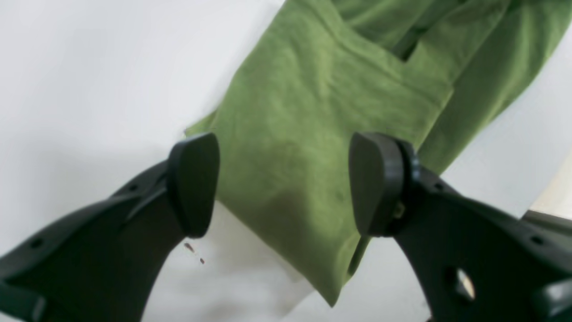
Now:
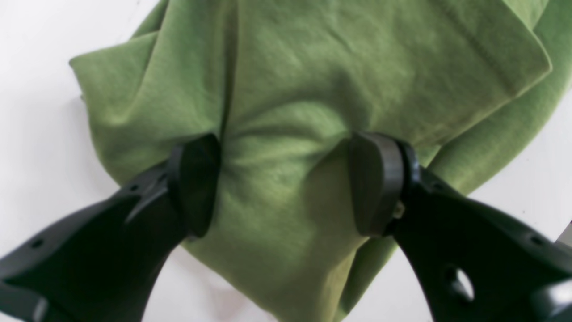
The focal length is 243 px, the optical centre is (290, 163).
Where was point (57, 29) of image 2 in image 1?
[154, 130]
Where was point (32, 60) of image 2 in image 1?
[139, 148]
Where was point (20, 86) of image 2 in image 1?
[132, 163]
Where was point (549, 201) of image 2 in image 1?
hidden
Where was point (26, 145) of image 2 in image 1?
hidden
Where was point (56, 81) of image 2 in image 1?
[152, 159]
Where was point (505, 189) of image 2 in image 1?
hidden
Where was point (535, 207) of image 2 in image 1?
hidden
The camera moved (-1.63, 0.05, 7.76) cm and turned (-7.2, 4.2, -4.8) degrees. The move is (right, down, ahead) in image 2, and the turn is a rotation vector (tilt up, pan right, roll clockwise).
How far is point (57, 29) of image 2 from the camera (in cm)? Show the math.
Same point in image 1: (154, 130)
Lens distortion: too large to triangulate
Depth ≈ 11.1 cm
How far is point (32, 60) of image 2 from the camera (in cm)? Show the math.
Same point in image 1: (139, 148)
Lens distortion: too large to triangulate
Depth ≈ 11.2 cm
